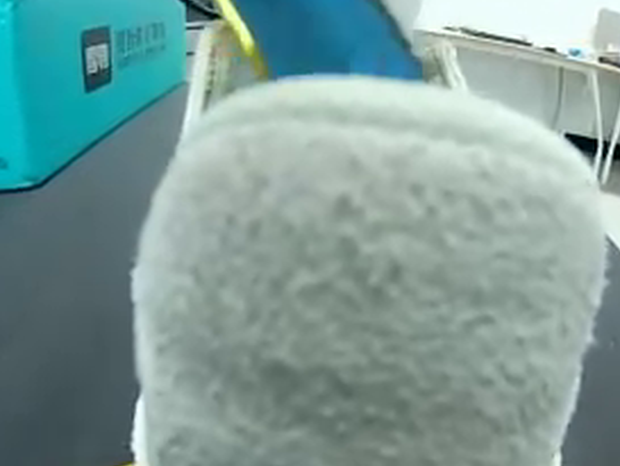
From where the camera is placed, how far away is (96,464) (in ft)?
0.417

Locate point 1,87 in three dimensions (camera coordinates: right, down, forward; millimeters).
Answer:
(-218, -111, 279)

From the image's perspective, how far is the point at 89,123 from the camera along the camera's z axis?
1.292ft

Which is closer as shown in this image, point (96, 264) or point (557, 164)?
point (557, 164)

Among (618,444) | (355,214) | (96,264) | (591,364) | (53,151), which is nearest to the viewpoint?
(355,214)

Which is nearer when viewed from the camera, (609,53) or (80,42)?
(80,42)

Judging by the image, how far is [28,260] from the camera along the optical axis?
0.232 metres

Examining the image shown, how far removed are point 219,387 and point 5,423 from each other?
5.53 inches

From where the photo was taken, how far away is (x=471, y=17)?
275.2 centimetres

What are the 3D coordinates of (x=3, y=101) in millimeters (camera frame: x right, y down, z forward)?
(-218, -102, 284)

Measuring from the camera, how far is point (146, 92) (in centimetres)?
51.9

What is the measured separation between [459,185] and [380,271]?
0.011 metres

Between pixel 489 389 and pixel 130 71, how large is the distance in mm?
507

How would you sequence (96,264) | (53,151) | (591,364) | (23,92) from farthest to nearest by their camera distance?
(53,151), (23,92), (96,264), (591,364)

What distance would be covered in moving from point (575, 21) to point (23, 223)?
342.2 cm

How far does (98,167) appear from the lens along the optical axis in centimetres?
35.5

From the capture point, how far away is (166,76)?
579 millimetres

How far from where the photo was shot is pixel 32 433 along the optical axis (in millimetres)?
135

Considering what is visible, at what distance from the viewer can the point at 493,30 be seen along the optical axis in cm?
277.7

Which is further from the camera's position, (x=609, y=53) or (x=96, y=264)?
(x=609, y=53)

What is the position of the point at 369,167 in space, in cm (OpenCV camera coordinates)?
(0.5, -0.6, 4.4)

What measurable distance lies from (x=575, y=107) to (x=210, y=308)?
11.686 feet

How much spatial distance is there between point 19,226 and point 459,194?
0.302 m
